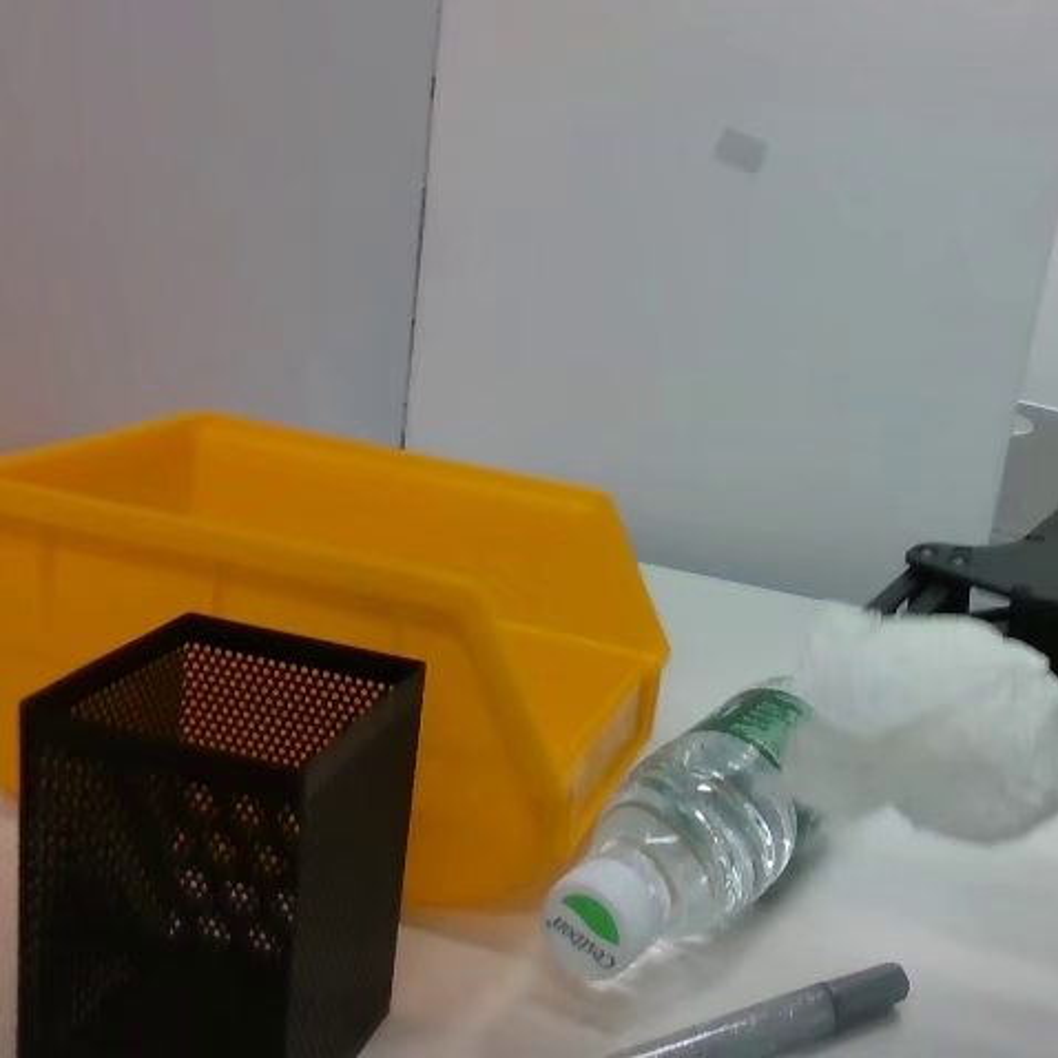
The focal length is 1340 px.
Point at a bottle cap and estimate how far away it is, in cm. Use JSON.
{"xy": [607, 913], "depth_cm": 39.5}
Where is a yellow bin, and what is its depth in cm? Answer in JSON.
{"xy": [282, 550], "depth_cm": 42.1}
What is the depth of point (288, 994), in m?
0.323
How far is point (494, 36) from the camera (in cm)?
84.4
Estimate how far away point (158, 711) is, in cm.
38.0
